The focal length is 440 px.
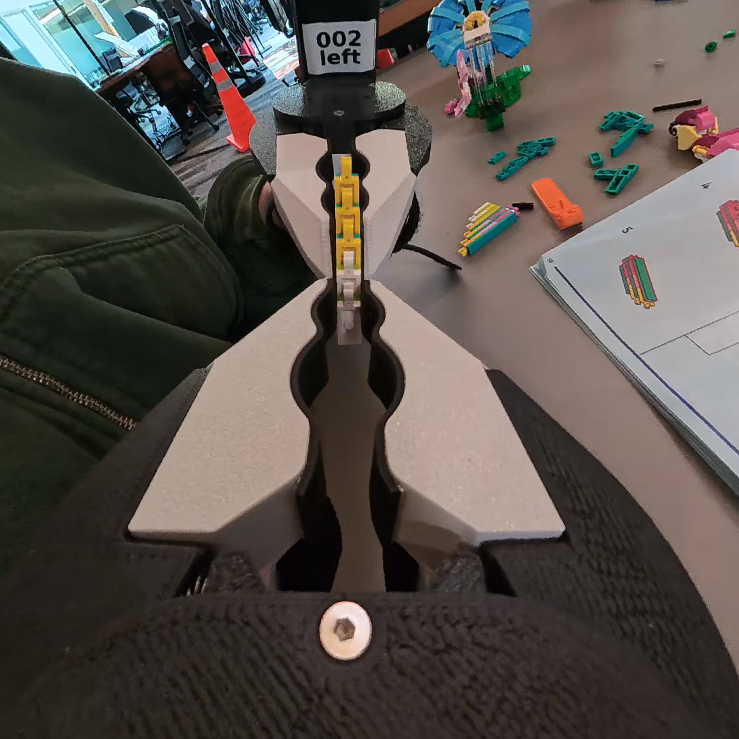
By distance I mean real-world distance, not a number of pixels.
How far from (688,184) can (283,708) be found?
12.96 inches

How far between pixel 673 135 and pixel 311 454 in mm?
382

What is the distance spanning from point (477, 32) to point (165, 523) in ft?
1.532

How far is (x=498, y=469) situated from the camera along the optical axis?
3.01 inches

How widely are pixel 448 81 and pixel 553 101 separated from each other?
0.212m

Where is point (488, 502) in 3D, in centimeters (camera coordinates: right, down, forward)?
(1.8, 2.0, 7.2)

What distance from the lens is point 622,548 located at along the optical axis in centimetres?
6.7

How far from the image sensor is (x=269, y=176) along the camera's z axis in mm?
186

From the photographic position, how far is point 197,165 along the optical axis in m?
3.557

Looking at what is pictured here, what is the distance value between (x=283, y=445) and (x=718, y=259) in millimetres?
267

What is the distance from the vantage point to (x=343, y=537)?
0.241 meters

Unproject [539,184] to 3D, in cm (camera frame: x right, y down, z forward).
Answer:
(13.8, -15.2, 35.3)

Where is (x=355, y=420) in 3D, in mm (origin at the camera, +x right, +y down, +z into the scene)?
(-10, 30, 284)

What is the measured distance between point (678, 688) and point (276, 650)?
44 mm

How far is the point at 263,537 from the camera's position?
0.071 meters

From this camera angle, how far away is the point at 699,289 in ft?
0.778

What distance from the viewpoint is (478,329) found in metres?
0.290

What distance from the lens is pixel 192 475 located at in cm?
7.4
